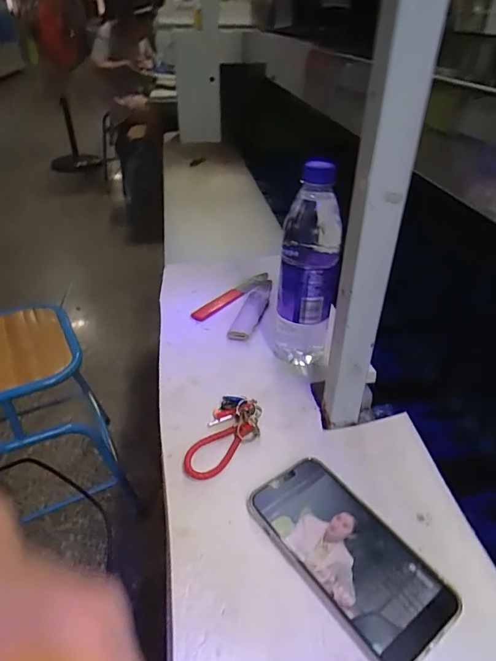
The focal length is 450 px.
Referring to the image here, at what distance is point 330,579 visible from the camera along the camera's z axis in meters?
0.332

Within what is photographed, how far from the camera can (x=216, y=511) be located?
386 mm

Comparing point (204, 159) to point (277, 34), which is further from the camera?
point (204, 159)

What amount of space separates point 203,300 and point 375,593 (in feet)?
1.413

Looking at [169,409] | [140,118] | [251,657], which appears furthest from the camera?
[140,118]

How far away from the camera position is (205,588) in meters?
0.336

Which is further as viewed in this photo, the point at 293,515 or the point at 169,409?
the point at 169,409

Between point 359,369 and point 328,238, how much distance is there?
6.09 inches

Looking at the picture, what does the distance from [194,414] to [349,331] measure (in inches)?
7.52

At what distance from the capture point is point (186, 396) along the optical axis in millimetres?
504

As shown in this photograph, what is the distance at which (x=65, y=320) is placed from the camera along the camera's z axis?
1.029 metres

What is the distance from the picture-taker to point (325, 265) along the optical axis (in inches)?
18.35

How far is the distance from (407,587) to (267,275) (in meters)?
0.488

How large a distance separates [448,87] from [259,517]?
1.295 ft

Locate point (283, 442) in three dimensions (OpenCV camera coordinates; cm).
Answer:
(3.5, 11.1, 44.5)

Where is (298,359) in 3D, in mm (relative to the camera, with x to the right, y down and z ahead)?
(61, 34, 543)

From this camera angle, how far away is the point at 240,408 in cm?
45.7

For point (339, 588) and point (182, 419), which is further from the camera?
point (182, 419)

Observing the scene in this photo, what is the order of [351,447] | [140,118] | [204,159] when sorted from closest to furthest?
1. [351,447]
2. [204,159]
3. [140,118]

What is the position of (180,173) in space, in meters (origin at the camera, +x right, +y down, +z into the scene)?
(-0.200, -0.464, 1.330)

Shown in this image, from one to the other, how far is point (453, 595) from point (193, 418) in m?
0.272

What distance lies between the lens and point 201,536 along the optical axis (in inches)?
14.57

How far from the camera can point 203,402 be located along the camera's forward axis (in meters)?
0.493
